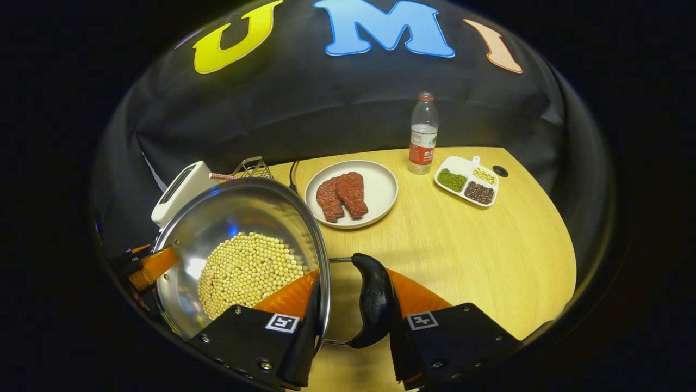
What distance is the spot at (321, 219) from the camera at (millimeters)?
345
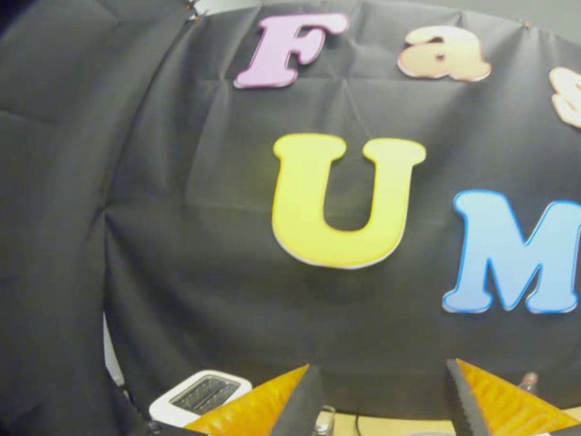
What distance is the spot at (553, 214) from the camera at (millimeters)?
521
